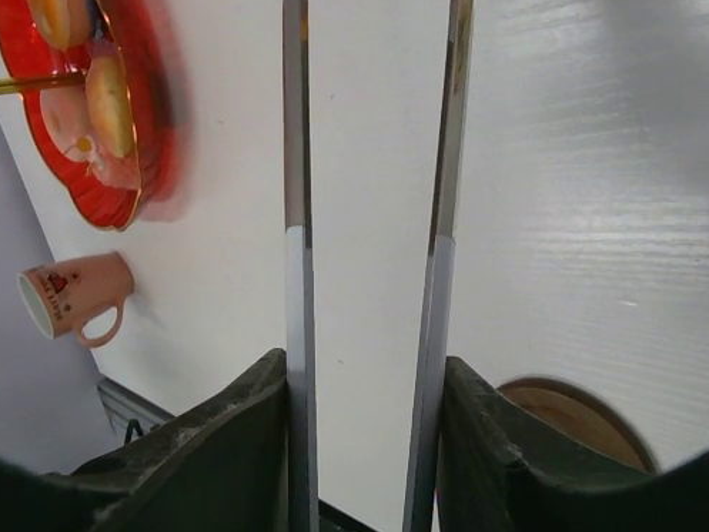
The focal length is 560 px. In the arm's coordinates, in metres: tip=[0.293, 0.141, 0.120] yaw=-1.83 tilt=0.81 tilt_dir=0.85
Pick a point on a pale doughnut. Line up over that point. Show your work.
Pale doughnut: pixel (107, 87)
Going straight down, the gripper lands at: (559, 234)
Gap right in the image ≈ -0.282 m
Gap up in the image ≈ 0.022 m
Image right, in the arm's axes = (cos(yaw), sin(yaw)) = (cos(-1.83), sin(-1.83)) = (-0.256, -0.967)
Image up, in the arm's axes = (-sin(yaw), cos(yaw)) = (0.967, -0.256)
Move = gap right × image right + gap up × image up = -0.282 × (-0.256, -0.967) + 0.022 × (0.967, -0.256) = (0.093, 0.267) m
Target = tip + move = (0.293, 0.141) + (0.093, 0.267) = (0.386, 0.408) m
Distance to move = √(0.093² + 0.267²) = 0.283 m
Lined up already (within 0.02 m)? 0.283 ≥ 0.02, so no
